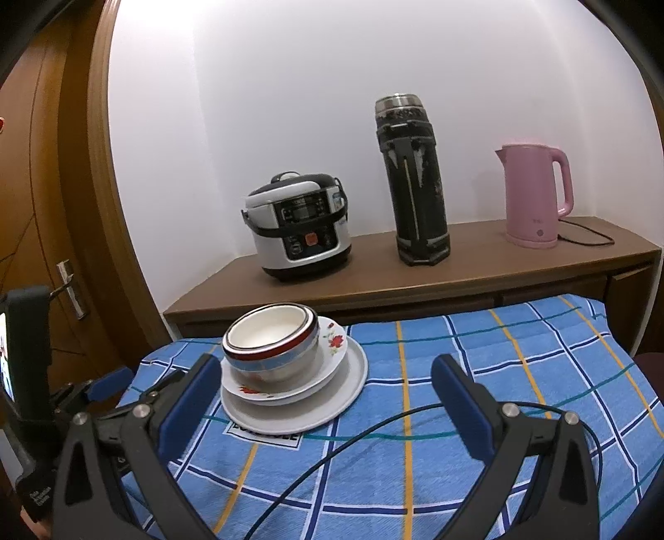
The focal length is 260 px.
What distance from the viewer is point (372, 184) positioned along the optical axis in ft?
2.31

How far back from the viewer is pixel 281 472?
0.19 metres

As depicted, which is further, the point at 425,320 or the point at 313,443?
the point at 425,320

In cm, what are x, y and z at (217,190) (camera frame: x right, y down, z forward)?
(-37.1, -32.1, 78.4)

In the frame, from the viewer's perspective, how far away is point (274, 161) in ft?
2.38

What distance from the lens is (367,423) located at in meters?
0.23

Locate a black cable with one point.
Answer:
[361, 435]

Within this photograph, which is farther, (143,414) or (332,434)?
(332,434)

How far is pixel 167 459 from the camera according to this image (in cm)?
5.6

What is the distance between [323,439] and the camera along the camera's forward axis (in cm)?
22.4

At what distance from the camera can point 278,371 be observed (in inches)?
10.36

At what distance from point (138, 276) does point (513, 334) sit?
2.323 feet

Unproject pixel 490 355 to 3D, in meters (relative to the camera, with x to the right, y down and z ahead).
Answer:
(0.210, 0.092, 0.262)

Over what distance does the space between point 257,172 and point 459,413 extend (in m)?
0.83

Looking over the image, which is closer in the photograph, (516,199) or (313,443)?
(313,443)

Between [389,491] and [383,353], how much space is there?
0.624 feet

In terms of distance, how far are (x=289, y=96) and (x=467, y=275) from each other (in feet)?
2.33

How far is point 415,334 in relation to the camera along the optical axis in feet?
1.14
